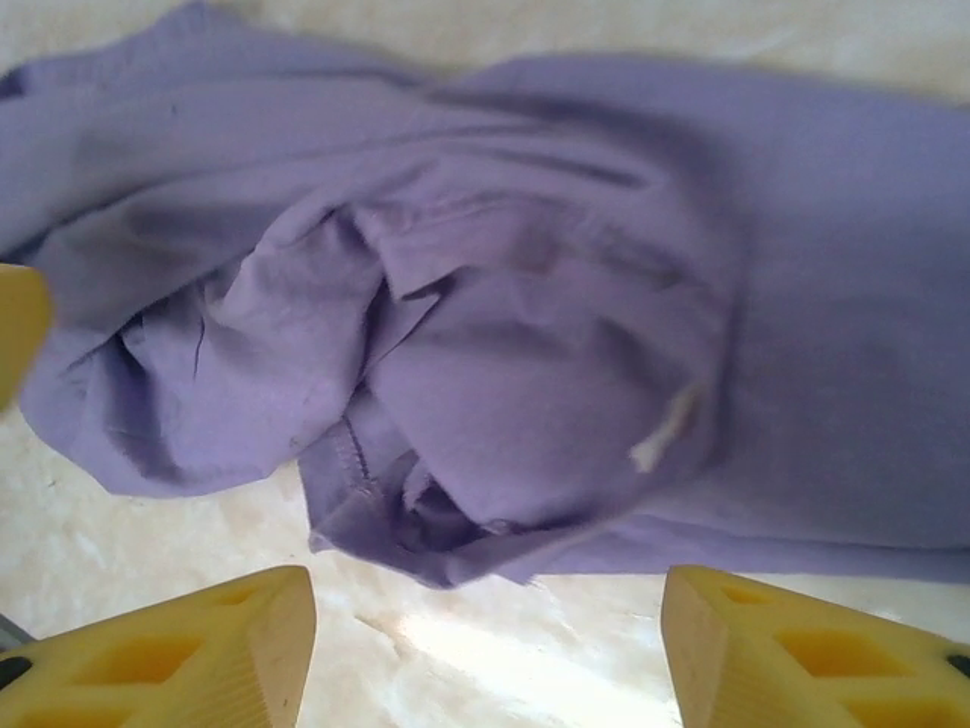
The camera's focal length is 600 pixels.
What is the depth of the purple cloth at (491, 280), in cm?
19.1
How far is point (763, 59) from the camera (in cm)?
18.8
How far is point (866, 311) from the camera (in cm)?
16.6
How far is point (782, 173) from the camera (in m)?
0.180
